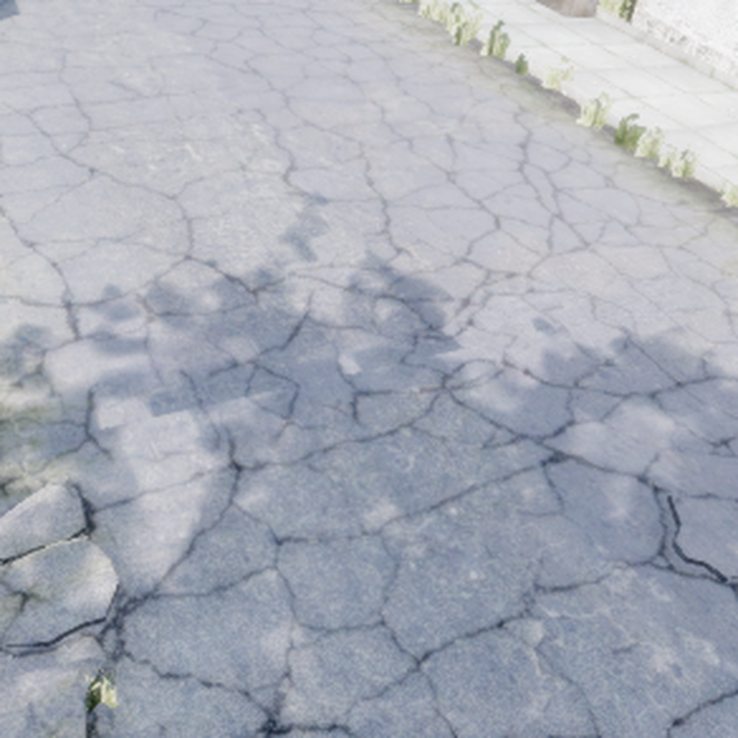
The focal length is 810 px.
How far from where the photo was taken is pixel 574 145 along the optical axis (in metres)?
9.57

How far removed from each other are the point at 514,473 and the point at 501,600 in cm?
98

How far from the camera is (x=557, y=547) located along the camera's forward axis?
488 centimetres

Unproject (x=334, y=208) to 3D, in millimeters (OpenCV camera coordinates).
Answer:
(-338, -1524, 7552)

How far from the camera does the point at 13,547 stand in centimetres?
422

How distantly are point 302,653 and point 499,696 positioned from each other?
0.99 meters

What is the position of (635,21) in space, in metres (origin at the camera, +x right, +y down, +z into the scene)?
(4.45, -5.86, 13.58)

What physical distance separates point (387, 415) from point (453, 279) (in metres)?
1.89

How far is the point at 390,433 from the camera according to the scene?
17.6 feet

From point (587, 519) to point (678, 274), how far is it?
343cm

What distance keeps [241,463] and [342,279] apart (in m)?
2.24

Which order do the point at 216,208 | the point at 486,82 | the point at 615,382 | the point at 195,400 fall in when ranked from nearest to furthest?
1. the point at 195,400
2. the point at 615,382
3. the point at 216,208
4. the point at 486,82

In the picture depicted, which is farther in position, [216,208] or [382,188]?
[382,188]

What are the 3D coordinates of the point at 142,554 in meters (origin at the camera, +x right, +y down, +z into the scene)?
(-1.23, 0.99, 4.35)

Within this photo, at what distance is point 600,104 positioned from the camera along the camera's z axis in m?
9.84

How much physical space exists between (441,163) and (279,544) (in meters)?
5.35

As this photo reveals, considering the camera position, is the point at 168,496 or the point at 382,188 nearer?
the point at 168,496

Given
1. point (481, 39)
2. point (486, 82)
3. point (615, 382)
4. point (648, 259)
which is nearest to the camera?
point (615, 382)

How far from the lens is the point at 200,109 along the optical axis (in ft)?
28.8

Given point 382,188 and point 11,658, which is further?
point 382,188

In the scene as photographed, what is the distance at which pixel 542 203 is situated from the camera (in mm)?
8276

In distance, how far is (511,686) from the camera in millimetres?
4149

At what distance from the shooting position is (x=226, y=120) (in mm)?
8681
